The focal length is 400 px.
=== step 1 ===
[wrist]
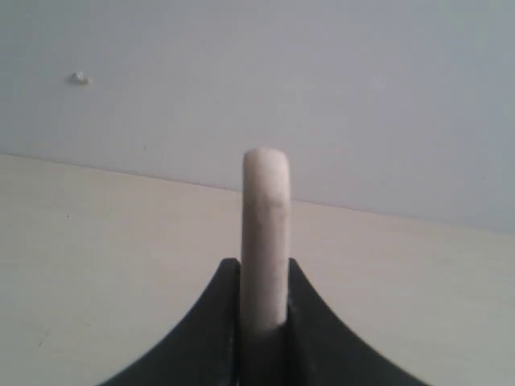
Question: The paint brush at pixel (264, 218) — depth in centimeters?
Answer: 8.6

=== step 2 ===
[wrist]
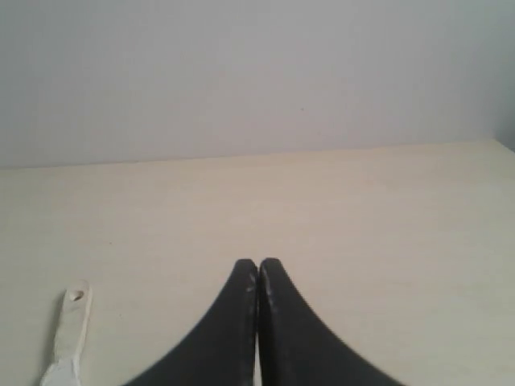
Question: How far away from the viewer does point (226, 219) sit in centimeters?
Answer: 51.3

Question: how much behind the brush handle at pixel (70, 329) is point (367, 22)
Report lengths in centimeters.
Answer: 23.0

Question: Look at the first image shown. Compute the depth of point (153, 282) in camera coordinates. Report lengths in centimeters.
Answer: 38.0

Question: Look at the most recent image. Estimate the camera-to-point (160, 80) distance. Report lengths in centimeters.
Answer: 62.5

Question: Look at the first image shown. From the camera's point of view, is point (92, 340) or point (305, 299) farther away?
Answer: point (92, 340)

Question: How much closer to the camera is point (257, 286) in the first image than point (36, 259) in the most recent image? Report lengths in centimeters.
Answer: 36.9

